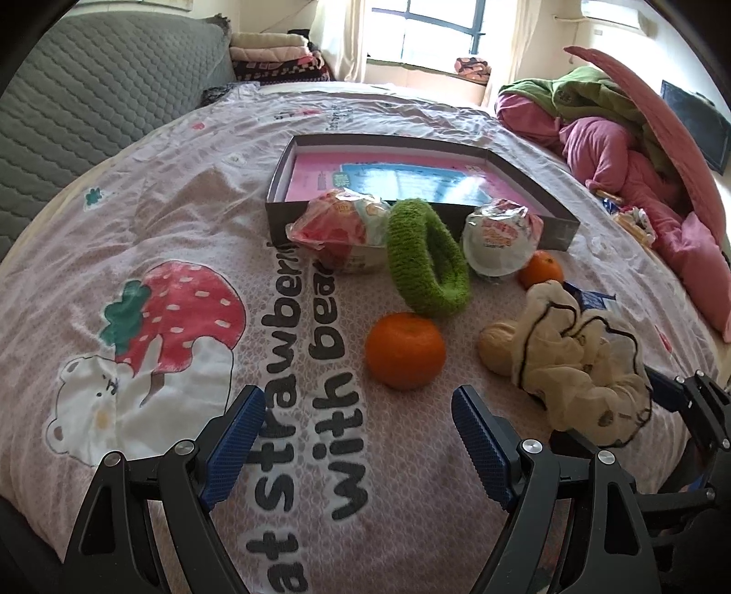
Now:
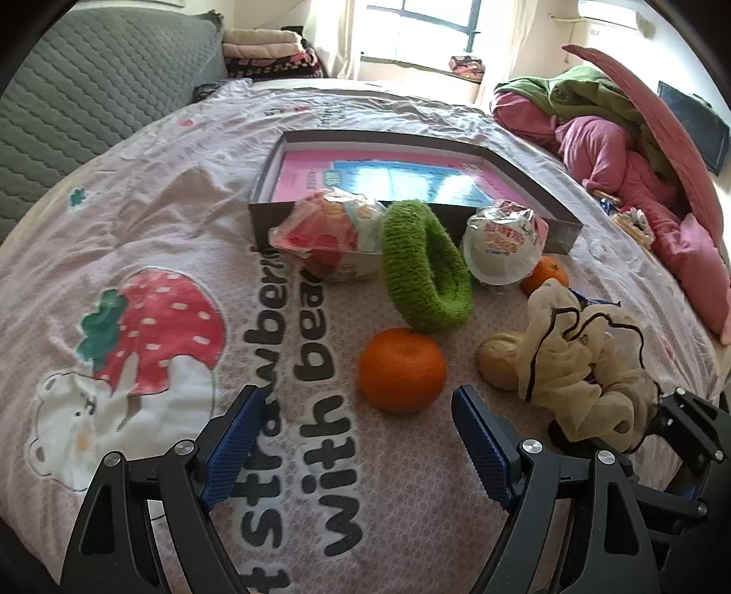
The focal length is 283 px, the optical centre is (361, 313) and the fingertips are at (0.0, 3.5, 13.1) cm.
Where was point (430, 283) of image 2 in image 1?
[429, 271]
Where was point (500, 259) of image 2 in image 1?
[495, 252]
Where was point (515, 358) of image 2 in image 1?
[512, 347]
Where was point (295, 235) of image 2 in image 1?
[310, 230]
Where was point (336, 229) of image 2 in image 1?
[346, 224]
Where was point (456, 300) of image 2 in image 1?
[454, 289]
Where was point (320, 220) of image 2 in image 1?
[331, 217]
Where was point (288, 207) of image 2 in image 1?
[303, 205]
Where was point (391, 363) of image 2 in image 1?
[395, 343]
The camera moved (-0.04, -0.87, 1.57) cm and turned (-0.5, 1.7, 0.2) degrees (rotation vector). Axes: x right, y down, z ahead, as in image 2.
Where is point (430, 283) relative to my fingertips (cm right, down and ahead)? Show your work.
In image 1: (429, 271)
Lens distortion: small
With the camera's turn undone = (429, 271) rotated by (0.5, -1.7, -0.2) degrees = (420, 269)
Shift in y = 269 - 283 = -14 px
Pixels from centre = 269 - 313 = -44 px
Depth = (focal length · move down - pixels from centre · move ahead) / shift = (283 · (-0.87) - (-44) · 1.57) / (-14) = (-246.21 - (-69.08)) / (-14) = -177.13 / (-14) = 12.7 cm
Right of the camera = (x - centre x) · depth / focal length = (430 - 361) · 12.7 / 283 = 3.1 cm
Down from the camera = (y - centre y) · depth / focal length = (283 - 313) · 12.7 / 283 = -1.3 cm
Offset = (right, down, depth) - fingertips = (3.1, -1.3, 12.7) - (0.0, 3.5, 13.1) = (3.1, -4.8, -0.4) cm
Between the fingers? no
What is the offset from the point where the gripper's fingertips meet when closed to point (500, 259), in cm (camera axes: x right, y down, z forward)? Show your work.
In image 1: (495, 252)
Lens distortion: significant, but it mostly cancels in the depth
With the camera's turn undone = (495, 252) rotated by (0.5, -1.7, -0.2) degrees = (485, 250)
Shift in x = 485 - 500 = -15 px
Pixels from centre = 485 - 361 = 124 px
Depth = (focal length · move right - pixels from centre · move ahead) / shift = (283 · (-0.04) - 124 · 1.57) / (-15) = (-11.32 - 194.68) / (-15) = -206 / (-15) = 13.7 cm
Right of the camera ≈ 7.5 cm
Down from the camera ≈ -2.9 cm
Offset = (right, down, depth) - fingertips = (7.5, -2.9, 13.7) - (0.0, 3.5, 13.1) = (7.5, -6.4, 0.6) cm
Between the fingers? no
